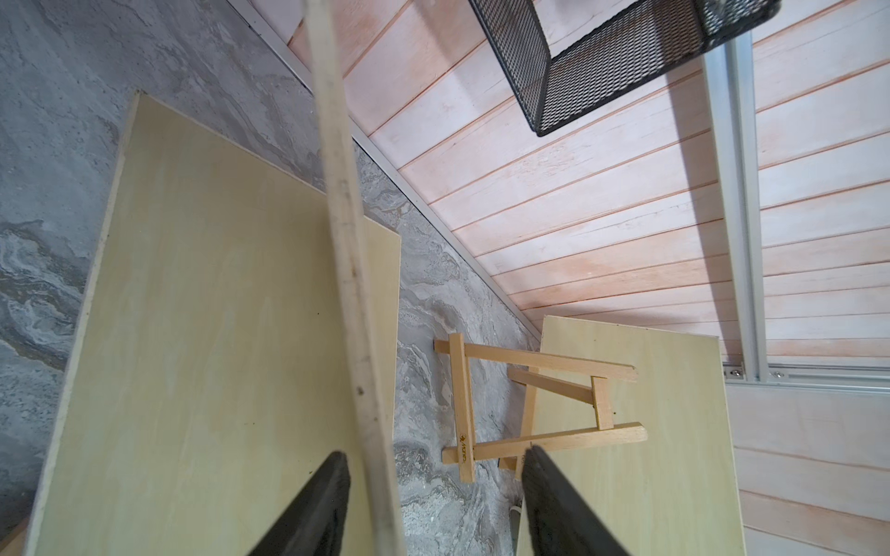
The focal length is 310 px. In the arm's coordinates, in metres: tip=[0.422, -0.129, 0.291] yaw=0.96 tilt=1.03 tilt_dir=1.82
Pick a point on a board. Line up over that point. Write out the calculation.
Board: at (205, 413)
Going straight down, the gripper lands at: (234, 406)
Error right in the picture ≈ -0.017 m
Error up in the picture ≈ -0.003 m
Picture right, in the arm's axes = (cos(yaw), sin(yaw)) = (cos(0.96), sin(0.96)) = (0.574, 0.819)
Picture up, in the arm's axes = (-sin(yaw), cos(yaw)) = (-0.819, 0.574)
Move = error right × picture right + error up × picture up = -0.017 × (0.574, 0.819) + (-0.003) × (-0.819, 0.574) = (-0.007, -0.016) m
Target = tip + move = (0.422, -0.129) + (-0.007, -0.016) = (0.415, -0.145) m
Distance to move = √((-0.007)² + (-0.016)²) = 0.017 m
Lined up to begin with (within 0.02 m)? 0.017 < 0.02, so yes
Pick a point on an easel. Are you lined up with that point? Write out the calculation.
Easel: at (610, 433)
Going straight down, the gripper lands at: (234, 406)
Error right in the picture ≈ 0.363 m
Error up in the picture ≈ -0.049 m
Picture right, in the arm's axes = (cos(yaw), sin(yaw)) = (cos(0.96), sin(0.96)) = (0.574, 0.819)
Picture up, in the arm's axes = (-sin(yaw), cos(yaw)) = (-0.819, 0.574)
Move = error right × picture right + error up × picture up = 0.363 × (0.574, 0.819) + (-0.049) × (-0.819, 0.574) = (0.248, 0.269) m
Target = tip + move = (0.422, -0.129) + (0.248, 0.269) = (0.670, 0.140) m
Distance to move = √(0.248² + 0.269²) = 0.366 m
Lined up (within 0.02 m)? 0.366 ≥ 0.02, so no
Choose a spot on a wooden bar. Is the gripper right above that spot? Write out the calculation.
Wooden bar: at (591, 367)
Going straight down, the gripper lands at: (234, 406)
Error right in the picture ≈ 0.341 m
Error up in the picture ≈ 0.024 m
Picture right, in the arm's axes = (cos(yaw), sin(yaw)) = (cos(0.96), sin(0.96)) = (0.574, 0.819)
Picture up, in the arm's axes = (-sin(yaw), cos(yaw)) = (-0.819, 0.574)
Move = error right × picture right + error up × picture up = 0.341 × (0.574, 0.819) + 0.024 × (-0.819, 0.574) = (0.176, 0.293) m
Target = tip + move = (0.422, -0.129) + (0.176, 0.293) = (0.598, 0.164) m
Distance to move = √(0.176² + 0.293²) = 0.342 m
Lined up (within 0.02 m)? 0.342 ≥ 0.02, so no
